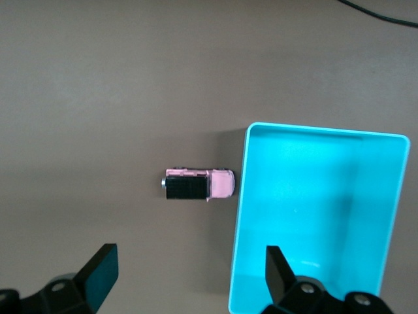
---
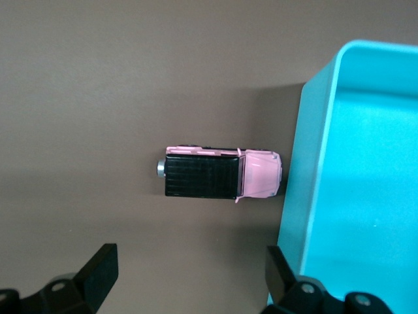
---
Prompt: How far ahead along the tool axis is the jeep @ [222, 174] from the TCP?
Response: 9.1 cm

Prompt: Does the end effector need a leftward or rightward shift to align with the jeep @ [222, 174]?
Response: right

